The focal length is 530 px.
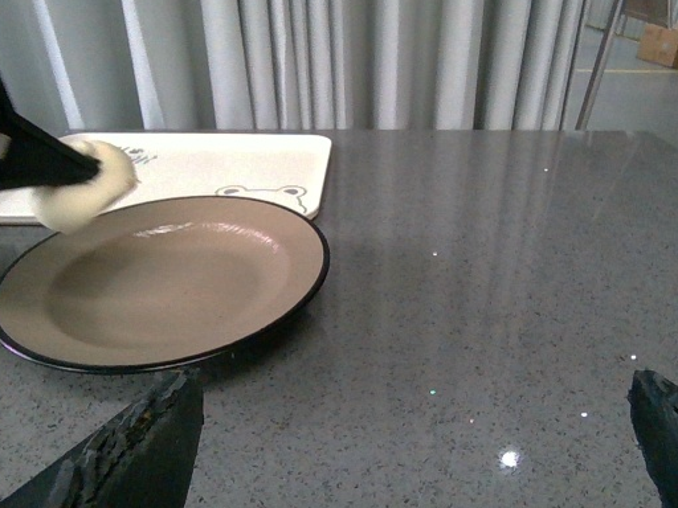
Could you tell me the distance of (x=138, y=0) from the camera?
733mm

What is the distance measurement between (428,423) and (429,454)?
22mm

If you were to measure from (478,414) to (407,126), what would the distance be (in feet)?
1.978

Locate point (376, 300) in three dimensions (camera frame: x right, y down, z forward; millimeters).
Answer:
(30, 37, 413)

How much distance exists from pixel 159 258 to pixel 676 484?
15.91 inches

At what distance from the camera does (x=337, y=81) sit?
0.779 metres

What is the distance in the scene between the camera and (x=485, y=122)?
821 millimetres

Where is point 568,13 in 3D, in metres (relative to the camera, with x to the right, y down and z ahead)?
(0.318, -0.333, 0.718)

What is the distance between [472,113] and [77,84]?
59.3cm

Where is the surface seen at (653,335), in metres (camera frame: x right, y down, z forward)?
(0.226, 0.059, 0.366)

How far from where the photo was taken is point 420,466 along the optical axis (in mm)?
272

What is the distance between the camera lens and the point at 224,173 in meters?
0.655

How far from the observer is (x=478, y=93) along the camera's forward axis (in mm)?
818

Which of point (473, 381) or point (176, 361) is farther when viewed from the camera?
point (473, 381)

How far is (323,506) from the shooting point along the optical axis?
0.253 m

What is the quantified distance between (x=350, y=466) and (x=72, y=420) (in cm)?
16.5

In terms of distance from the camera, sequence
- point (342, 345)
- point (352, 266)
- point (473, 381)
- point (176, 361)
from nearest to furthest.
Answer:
point (176, 361), point (473, 381), point (342, 345), point (352, 266)

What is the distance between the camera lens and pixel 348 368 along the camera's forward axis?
13.46 inches

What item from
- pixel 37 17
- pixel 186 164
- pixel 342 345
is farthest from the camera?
pixel 37 17

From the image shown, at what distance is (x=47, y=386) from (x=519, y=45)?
71.5 centimetres

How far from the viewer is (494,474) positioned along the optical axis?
26.6 cm

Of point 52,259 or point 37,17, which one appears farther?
point 37,17
